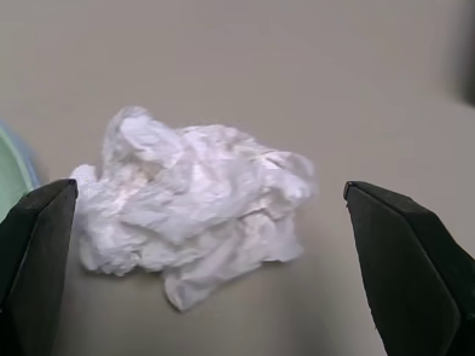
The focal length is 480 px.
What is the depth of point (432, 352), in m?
0.08
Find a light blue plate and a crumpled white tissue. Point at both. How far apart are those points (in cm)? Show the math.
Light blue plate: pixel (25, 168), depth ~ 16.8 cm
Crumpled white tissue: pixel (190, 204), depth ~ 14.8 cm
Difference across the image ~ 5.8 cm
Depth difference = 16.8 - 14.8 = 2.0 cm
Straight-line distance = sqrt(difference across the image**2 + depth difference**2) = sqrt(5.8**2 + 2.0**2) = 6.1 cm
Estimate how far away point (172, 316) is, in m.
0.16
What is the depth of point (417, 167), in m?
0.18
